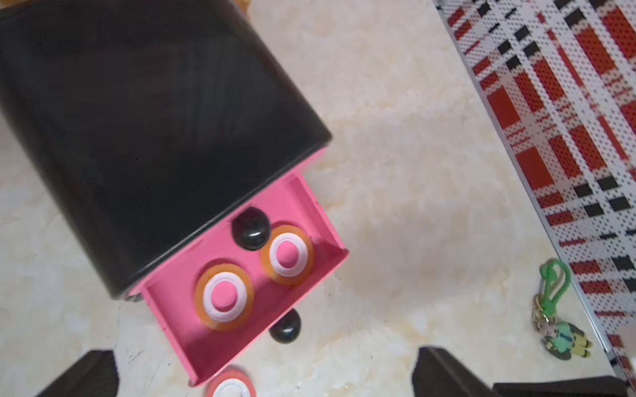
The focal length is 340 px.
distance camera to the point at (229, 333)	11.5 inches
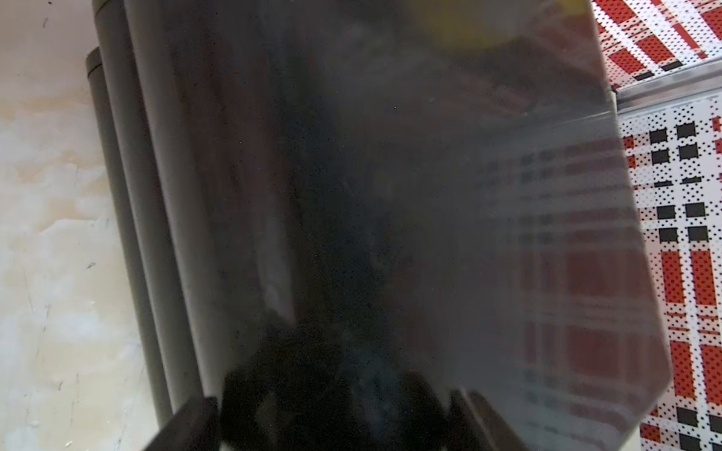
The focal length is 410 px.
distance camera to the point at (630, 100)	25.9 inches
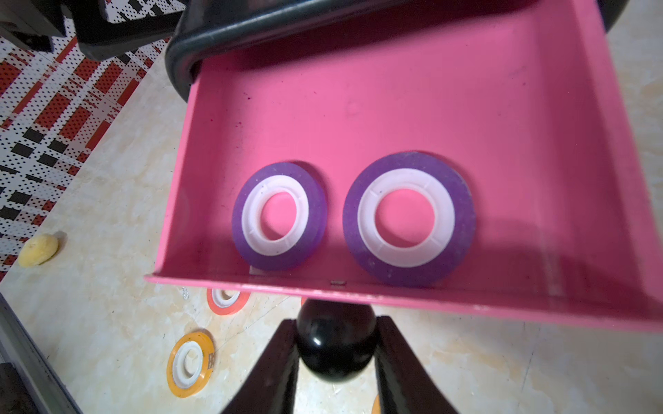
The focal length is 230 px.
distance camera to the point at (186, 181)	4.8 inches
